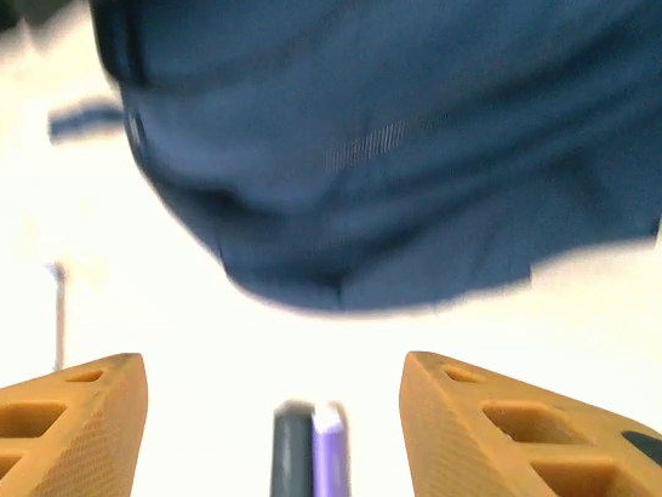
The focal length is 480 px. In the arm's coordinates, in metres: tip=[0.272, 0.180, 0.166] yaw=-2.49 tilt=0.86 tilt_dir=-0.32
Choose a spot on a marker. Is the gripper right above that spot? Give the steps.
Marker: at (329, 441)
Where the gripper would land: (457, 334)
Gap right in the picture ≈ -0.063 m
Gap up in the picture ≈ -0.053 m
Picture right, in the arm's axes = (cos(yaw), sin(yaw)) = (cos(-2.49), sin(-2.49)) = (-0.795, -0.606)
Picture up, in the arm's axes = (-sin(yaw), cos(yaw)) = (0.606, -0.795)
Move = gap right × picture right + gap up × picture up = -0.063 × (-0.795, -0.606) + (-0.053) × (0.606, -0.795) = (0.018, 0.080) m
New position = tip + move = (0.272, 0.180) + (0.018, 0.080) = (0.290, 0.260) m
Distance to move = √(0.018² + 0.080²) = 0.082 m
Lined up (within 0.02 m)? 0.082 ≥ 0.02, so no
